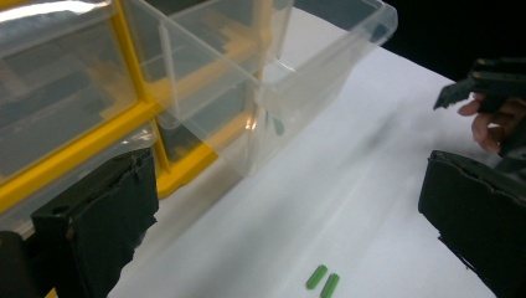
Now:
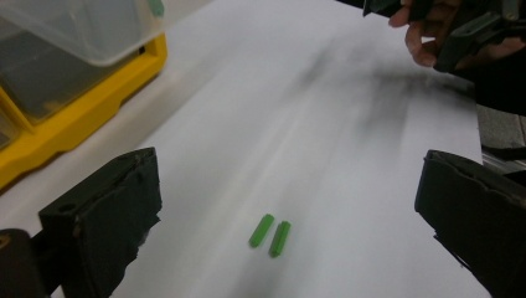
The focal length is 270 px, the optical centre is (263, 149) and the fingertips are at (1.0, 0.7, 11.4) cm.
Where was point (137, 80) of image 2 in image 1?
[232, 136]
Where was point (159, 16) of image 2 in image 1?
[279, 135]
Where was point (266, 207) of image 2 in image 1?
[322, 258]
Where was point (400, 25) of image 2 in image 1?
[468, 114]
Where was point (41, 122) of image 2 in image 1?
[175, 164]
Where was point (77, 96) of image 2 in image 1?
[196, 144]
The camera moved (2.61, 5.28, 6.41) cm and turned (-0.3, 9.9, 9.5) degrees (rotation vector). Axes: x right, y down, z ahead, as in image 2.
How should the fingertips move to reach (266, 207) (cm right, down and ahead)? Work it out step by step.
In image 1: (322, 258)
Lens distortion: small
With the camera's turn undone = (322, 258) rotated by (0.3, -9.9, -9.5) degrees = (291, 246)
Shift in y = 246 - 207 = 39 px
Pixels from centre = 246 - 149 = 97 px
Depth = (focal length * move down - pixels from centre * move ahead) / shift = (270 * 5.28 - 97 * 6.41) / 39 = (1425.6 - 621.77) / 39 = 803.83 / 39 = 20.6 cm
Right of the camera = (x - centre x) * depth / focal length = (266 - 263) * 20.6 / 270 = 0.2 cm
Down from the camera = (y - centre y) * depth / focal length = (207 - 149) * 20.6 / 270 = 4.4 cm
Offset = (right, down, depth) - fingertips = (0.2, 4.4, 20.6) - (1.0, 0.7, 11.4) = (-0.8, 3.7, 9.2) cm
Between the fingers? no
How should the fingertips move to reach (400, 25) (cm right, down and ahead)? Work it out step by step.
In image 1: (468, 114)
Lens distortion: small
With the camera's turn undone = (468, 114) rotated by (0.3, -9.9, -9.5) degrees = (395, 90)
Shift in y = 90 - 25 = 65 px
Pixels from centre = 90 - 149 = -59 px
Depth = (focal length * move down - pixels from centre * move ahead) / shift = (270 * 5.28 - (-59) * 6.41) / 65 = (1425.6 - (-378.19)) / 65 = 1803.79 / 65 = 27.8 cm
Right of the camera ≈ 14.2 cm
Down from the camera ≈ -12.9 cm
Offset = (right, down, depth) - fingertips = (14.2, -12.9, 27.8) - (1.0, 0.7, 11.4) = (13.2, -13.6, 16.4) cm
Between the fingers? no
